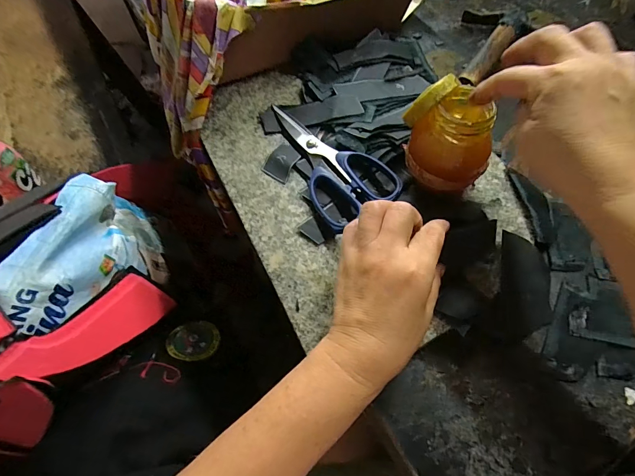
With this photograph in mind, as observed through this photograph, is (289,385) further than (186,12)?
No

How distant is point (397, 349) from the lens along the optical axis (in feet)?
0.777

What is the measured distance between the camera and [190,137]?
0.417 metres

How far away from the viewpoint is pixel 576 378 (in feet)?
0.913

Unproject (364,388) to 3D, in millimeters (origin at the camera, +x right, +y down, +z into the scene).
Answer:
(32, 100, 237)

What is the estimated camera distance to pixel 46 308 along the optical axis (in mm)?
414

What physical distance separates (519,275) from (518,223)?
57 millimetres

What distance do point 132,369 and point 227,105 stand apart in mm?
355

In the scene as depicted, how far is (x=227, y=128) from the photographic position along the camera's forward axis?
41.0 centimetres

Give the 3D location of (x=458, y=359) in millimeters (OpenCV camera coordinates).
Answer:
(120, 103, 293)

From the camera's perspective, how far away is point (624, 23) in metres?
0.536

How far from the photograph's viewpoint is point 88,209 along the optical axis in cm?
47.6

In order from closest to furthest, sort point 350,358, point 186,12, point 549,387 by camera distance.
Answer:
1. point 350,358
2. point 549,387
3. point 186,12

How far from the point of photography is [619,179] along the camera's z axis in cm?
18.9

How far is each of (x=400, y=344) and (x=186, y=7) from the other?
0.382 metres

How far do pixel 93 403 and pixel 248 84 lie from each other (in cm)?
42.7

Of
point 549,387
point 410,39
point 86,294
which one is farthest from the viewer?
point 410,39

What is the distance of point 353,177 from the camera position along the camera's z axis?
1.132ft

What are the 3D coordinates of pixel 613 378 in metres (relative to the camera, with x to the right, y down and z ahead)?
(0.246, 0.117, 0.278)

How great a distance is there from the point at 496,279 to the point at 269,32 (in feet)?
1.143

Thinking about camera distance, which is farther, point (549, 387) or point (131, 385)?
point (131, 385)

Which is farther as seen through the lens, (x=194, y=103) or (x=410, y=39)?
(x=410, y=39)

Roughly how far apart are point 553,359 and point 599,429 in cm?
5.6
